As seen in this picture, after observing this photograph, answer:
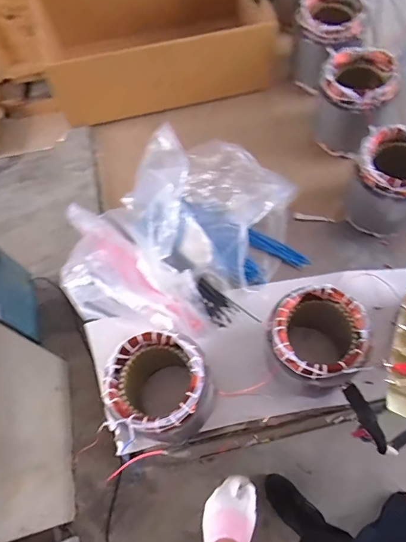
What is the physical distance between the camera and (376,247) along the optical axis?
0.815 metres

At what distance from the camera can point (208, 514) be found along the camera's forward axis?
0.574 m

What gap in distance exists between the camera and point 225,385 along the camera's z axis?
0.692 meters

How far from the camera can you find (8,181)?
2.339 meters

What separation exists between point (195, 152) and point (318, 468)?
1.157m

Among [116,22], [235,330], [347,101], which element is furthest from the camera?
[116,22]

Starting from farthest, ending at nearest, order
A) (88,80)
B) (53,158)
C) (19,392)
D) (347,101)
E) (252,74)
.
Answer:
(53,158)
(19,392)
(88,80)
(252,74)
(347,101)

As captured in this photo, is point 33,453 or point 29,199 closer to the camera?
point 33,453

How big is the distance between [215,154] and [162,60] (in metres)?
0.250

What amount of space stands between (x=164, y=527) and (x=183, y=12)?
1.746m

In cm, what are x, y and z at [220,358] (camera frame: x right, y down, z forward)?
(3.2, 15.8, 70.3)

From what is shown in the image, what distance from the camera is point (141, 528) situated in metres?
1.389

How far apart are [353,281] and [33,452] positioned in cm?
110.2

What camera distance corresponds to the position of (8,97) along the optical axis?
95.83 inches

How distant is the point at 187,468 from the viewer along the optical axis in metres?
1.451

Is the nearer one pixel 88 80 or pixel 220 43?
pixel 220 43

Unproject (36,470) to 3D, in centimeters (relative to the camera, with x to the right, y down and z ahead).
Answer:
(-51.9, 62.4, 124.0)

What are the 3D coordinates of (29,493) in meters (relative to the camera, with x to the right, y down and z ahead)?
(-0.512, 0.660, 1.172)

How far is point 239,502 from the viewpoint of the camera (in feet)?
1.873

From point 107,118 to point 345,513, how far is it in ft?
4.876

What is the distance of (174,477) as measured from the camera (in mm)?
1447

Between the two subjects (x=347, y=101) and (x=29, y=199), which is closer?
(x=347, y=101)

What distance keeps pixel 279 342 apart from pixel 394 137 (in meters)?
0.462
